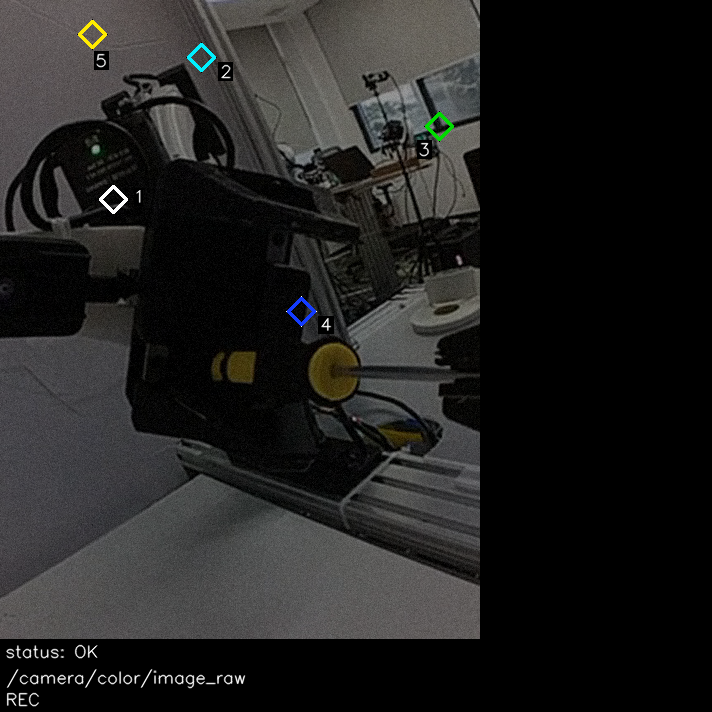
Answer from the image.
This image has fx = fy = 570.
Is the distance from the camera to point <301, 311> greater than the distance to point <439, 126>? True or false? false
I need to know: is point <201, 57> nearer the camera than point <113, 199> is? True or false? false
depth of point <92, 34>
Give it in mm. 683
